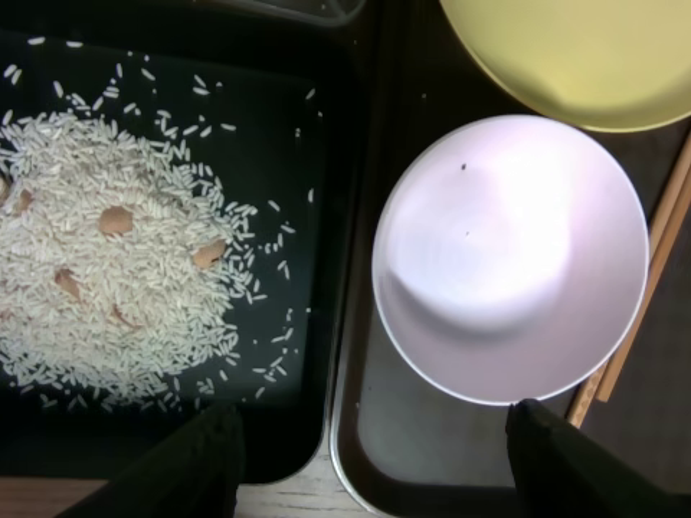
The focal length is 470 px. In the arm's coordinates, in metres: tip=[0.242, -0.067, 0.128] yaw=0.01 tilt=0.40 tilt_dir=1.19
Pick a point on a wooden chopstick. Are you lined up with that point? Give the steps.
Wooden chopstick: pixel (596, 387)
Where the gripper would land: (328, 312)
Offset right in the image ≈ 0.147 m
Offset up in the image ≈ -0.047 m
Image right, in the arm's axes = (cos(yaw), sin(yaw)) = (cos(0.01), sin(0.01)) = (1.000, 0.010)
Image up, in the arm's axes = (-sin(yaw), cos(yaw)) = (-0.010, 1.000)
Move = offset right * image right + offset up * image up = 0.147 * (1.000, 0.010) + (-0.047) * (-0.010, 1.000) = (0.147, -0.046) m
Target = tip + move = (0.242, -0.067) + (0.147, -0.046) = (0.389, -0.113) m
Distance to move = sqrt(0.147^2 + (-0.046)^2) = 0.154 m
Lined up (within 0.02 m)? 0.154 >= 0.02, so no
